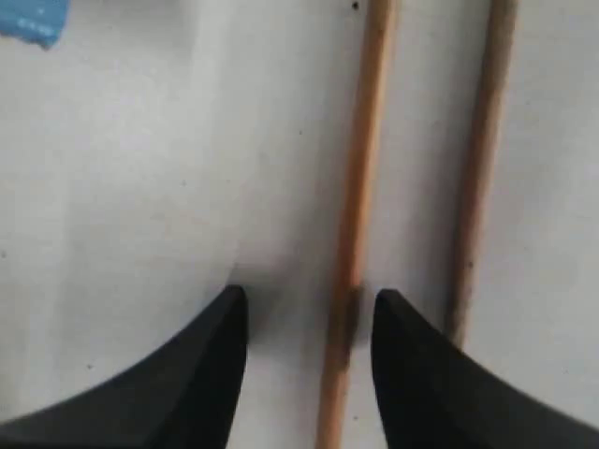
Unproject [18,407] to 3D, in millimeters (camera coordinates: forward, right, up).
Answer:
(125, -75, -54)

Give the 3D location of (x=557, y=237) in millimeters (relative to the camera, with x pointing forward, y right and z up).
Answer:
(118, 66, -8)

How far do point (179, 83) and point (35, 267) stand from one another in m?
0.06

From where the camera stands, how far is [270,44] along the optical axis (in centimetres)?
10.2

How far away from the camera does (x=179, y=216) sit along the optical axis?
11.2 cm

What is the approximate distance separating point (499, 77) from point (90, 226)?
10.2 centimetres

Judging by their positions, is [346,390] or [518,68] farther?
[346,390]

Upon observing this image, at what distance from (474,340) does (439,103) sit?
65 mm

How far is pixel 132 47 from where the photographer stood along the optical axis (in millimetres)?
101

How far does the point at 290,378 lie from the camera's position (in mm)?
127

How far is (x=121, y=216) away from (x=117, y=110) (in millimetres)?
25

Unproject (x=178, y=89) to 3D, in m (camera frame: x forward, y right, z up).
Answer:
(0.104, -0.027, 0.026)

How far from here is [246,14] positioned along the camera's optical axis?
10.0 cm

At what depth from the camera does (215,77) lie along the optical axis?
103 mm

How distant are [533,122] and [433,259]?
4.0 centimetres

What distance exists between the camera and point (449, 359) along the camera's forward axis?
83mm

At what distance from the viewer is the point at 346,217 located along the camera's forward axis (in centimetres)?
11.4

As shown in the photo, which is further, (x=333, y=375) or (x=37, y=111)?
(x=333, y=375)

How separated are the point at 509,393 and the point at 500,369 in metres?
0.06

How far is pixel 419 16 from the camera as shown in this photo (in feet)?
0.33
